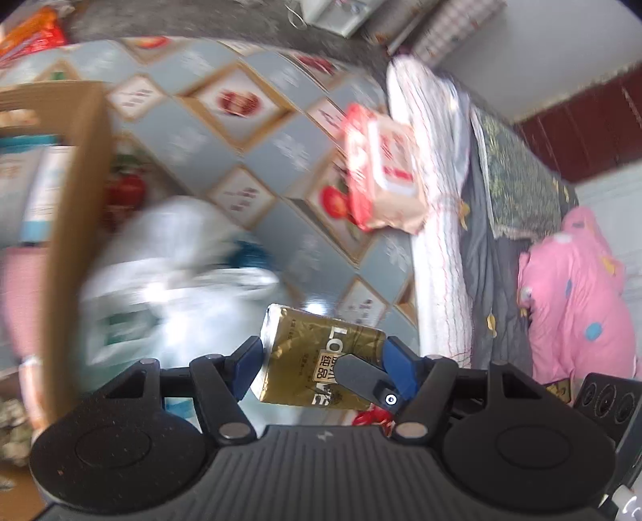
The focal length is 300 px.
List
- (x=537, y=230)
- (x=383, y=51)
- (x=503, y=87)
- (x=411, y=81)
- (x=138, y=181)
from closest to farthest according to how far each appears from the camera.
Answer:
(x=138, y=181) → (x=411, y=81) → (x=537, y=230) → (x=383, y=51) → (x=503, y=87)

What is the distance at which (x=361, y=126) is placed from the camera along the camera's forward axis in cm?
38.6

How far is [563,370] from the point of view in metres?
0.60

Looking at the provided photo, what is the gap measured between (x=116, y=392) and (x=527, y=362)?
755mm

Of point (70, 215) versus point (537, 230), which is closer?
point (70, 215)

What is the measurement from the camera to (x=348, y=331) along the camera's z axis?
15.2 centimetres

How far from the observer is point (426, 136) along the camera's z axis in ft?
1.37

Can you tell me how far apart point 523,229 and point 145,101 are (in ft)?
2.64

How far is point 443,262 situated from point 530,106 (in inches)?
108.34

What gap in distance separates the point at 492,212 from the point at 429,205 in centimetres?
21.8

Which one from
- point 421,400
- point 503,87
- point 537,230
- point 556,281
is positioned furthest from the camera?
point 503,87

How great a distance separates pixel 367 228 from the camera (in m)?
0.40

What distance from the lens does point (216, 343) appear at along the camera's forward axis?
19.1 centimetres

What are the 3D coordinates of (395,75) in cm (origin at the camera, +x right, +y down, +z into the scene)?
(13.7, -37.9, 46.6)

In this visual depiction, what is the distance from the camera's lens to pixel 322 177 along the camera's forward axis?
0.39 m

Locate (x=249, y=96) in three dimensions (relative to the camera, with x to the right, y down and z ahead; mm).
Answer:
(-103, -249, 356)

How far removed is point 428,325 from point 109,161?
1.495ft

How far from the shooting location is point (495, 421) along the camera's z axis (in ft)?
0.19

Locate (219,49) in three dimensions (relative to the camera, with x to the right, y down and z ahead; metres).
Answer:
(-0.159, -0.346, 0.341)

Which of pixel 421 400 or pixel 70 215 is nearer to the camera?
pixel 421 400

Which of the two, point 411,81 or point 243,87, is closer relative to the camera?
point 243,87

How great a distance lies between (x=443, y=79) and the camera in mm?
490

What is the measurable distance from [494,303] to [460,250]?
0.15m
